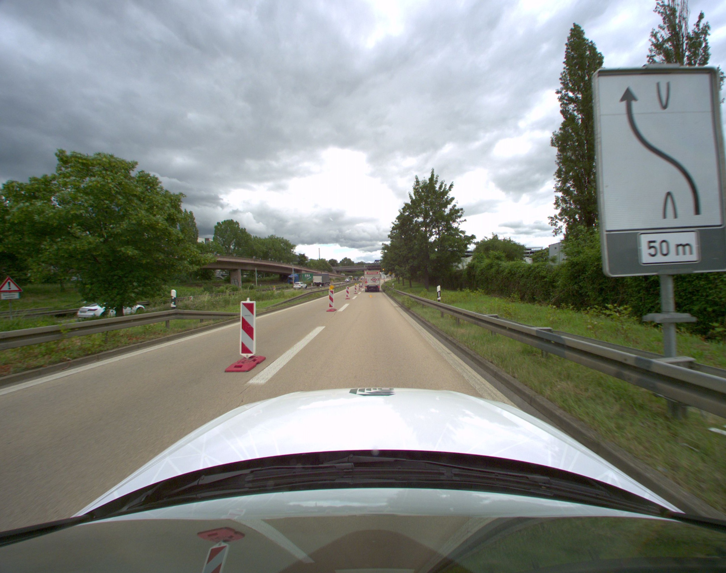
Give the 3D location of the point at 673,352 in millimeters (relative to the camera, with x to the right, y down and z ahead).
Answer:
(5290, 1153, 4705)

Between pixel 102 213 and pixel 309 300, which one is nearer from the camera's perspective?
pixel 102 213

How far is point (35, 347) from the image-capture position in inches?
242

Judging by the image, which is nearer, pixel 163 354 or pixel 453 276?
pixel 163 354

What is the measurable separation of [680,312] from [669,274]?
1113 mm

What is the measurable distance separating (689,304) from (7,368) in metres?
15.4

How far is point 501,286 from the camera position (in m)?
19.1

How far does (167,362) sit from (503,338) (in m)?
7.30

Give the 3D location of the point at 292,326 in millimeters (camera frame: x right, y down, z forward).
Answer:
(-2839, 1561, 10245)

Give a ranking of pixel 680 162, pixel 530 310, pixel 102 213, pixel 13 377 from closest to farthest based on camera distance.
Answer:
pixel 680 162 < pixel 13 377 < pixel 530 310 < pixel 102 213

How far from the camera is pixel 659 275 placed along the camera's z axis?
8.05m

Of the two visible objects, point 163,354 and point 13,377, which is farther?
point 163,354

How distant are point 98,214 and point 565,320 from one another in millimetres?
16494

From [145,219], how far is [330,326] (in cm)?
856

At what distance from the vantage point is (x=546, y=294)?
14.4m

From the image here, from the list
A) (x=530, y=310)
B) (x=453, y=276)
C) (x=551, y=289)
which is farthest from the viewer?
(x=453, y=276)

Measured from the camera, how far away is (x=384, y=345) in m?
6.99

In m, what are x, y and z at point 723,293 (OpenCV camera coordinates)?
(8.50, 0.20, 6.50)

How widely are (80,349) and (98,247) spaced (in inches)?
272

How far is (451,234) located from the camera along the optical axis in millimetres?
29935

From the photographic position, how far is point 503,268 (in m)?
19.2

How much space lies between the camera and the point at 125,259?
12.5 meters

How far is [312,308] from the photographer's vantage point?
18.2m
